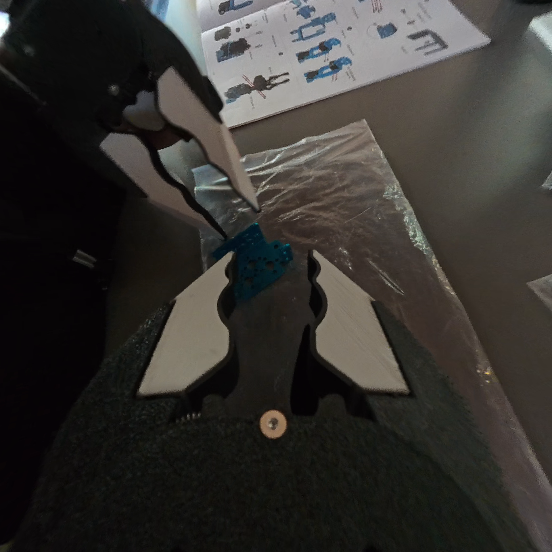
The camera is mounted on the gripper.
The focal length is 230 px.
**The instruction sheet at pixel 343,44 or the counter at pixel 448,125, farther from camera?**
The instruction sheet.

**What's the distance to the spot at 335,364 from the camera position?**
6.9 cm.

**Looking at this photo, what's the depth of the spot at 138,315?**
19.4 cm.

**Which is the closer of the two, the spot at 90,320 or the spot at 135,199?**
The spot at 90,320.

